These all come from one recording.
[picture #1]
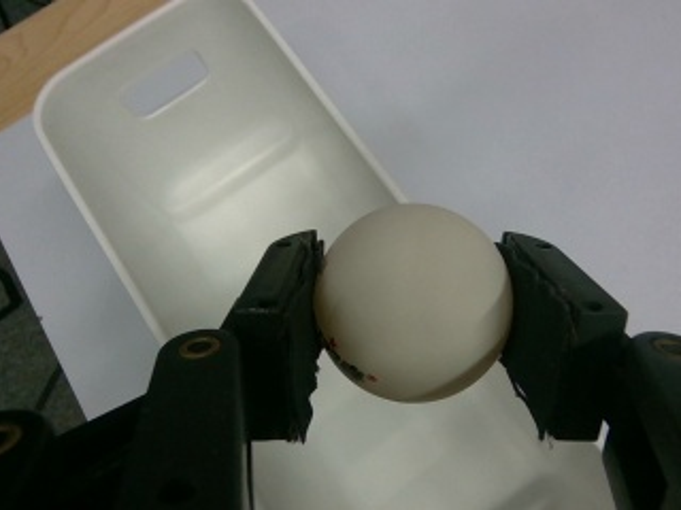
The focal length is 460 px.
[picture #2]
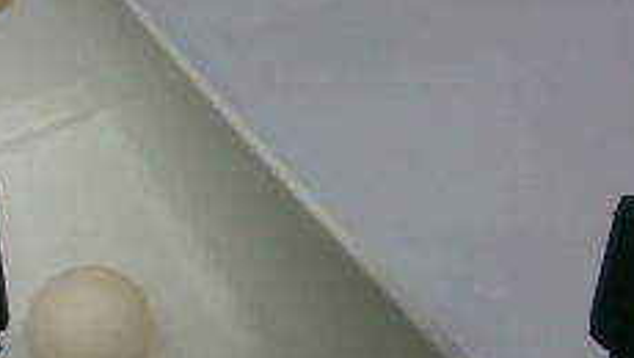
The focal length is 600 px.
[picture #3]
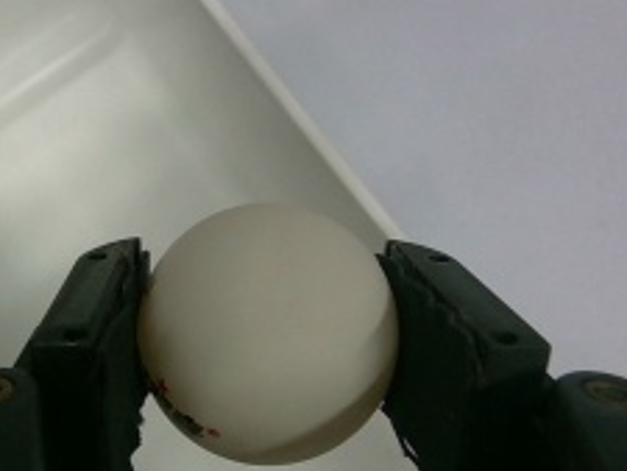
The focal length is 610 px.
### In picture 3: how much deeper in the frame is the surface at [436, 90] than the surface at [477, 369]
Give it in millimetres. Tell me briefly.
The gap is 163 mm.

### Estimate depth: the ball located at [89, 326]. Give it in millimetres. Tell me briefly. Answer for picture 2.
That's 176 mm.

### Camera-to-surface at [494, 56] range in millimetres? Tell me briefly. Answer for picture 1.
That's 267 mm.

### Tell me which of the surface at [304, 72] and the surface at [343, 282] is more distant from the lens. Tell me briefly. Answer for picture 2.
The more distant is the surface at [304, 72].

